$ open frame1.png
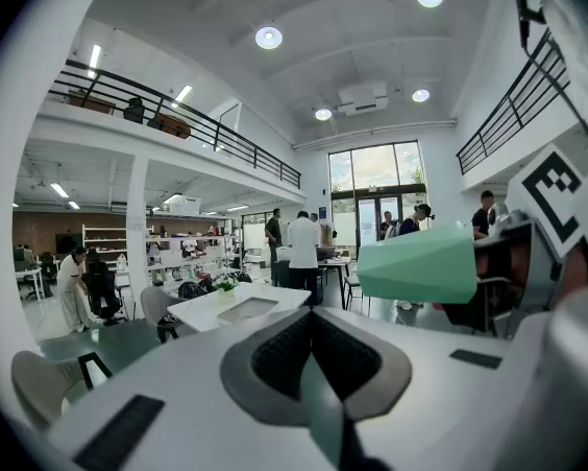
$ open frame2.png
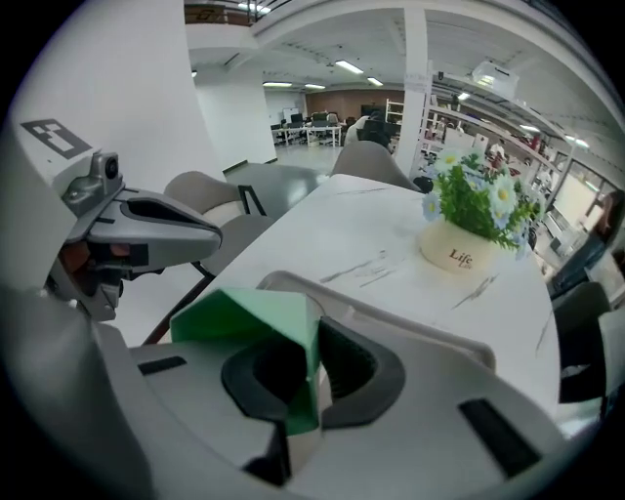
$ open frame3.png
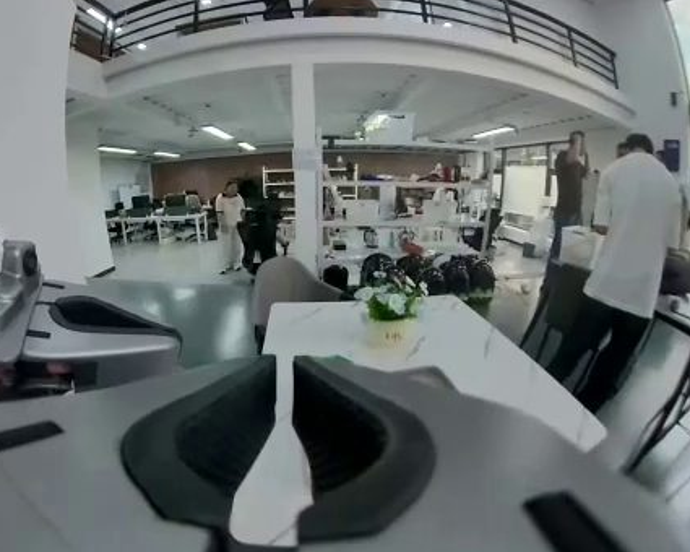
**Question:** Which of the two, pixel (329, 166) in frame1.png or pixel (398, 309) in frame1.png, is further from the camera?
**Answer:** That's pixel (329, 166) in frame1.png.

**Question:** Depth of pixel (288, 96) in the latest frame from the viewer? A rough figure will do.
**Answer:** I'd estimate 10 ft.

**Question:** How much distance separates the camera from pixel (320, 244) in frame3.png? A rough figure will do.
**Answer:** Roughly 8 ft from the viewpoint.

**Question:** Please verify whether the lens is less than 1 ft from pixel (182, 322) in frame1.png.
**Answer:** No

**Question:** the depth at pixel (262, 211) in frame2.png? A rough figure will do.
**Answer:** I'd say 3 ft.

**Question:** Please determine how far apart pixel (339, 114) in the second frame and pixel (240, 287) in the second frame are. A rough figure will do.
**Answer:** approx 22 ft

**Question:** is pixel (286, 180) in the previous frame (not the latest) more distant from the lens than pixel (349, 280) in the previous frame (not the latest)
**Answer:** Yes

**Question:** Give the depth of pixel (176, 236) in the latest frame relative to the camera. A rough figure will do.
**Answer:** That's 16 ft.

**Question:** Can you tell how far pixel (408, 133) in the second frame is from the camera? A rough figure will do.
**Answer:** Maybe 4 ft.

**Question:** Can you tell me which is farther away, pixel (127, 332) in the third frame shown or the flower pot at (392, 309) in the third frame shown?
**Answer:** That would be the flower pot at (392, 309) in the third frame shown.

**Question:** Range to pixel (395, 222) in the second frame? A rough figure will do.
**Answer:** Somewhere near 1 ft.

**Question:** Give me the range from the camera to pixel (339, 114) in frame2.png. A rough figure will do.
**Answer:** Close to 15 ft.

